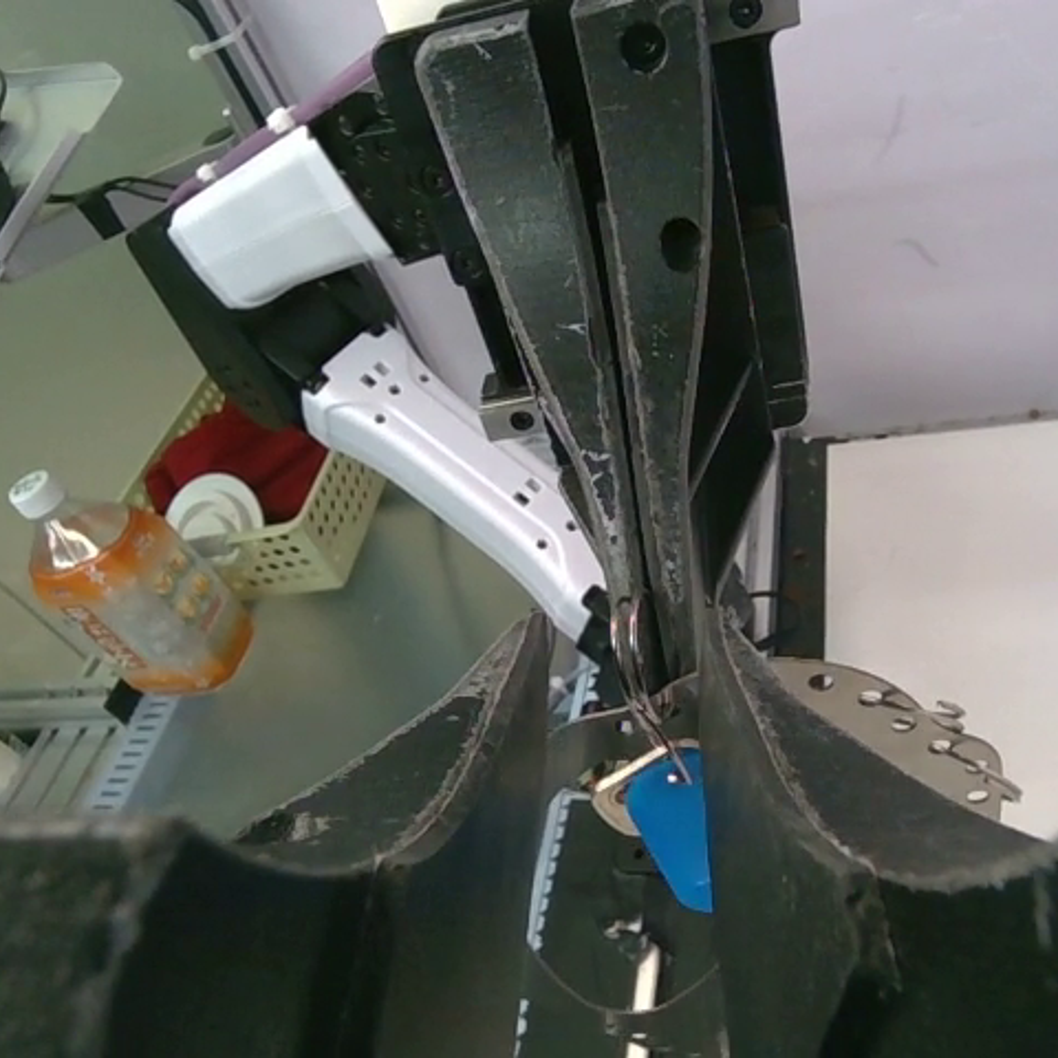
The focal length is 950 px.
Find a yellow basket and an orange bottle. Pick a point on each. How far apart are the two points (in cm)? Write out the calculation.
Yellow basket: at (296, 560), depth ≈ 75.0 cm
Orange bottle: at (120, 578), depth ≈ 64.6 cm
Offset in the image plane ≈ 8.5 cm
Depth offset = 75.0 - 64.6 = 10.4 cm
Straight-line distance = √(offset in the image plane² + depth offset²) = √(8.5² + 10.4²) = 13.4 cm
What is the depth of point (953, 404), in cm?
77.5
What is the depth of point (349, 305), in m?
0.513
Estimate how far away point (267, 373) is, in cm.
48.8
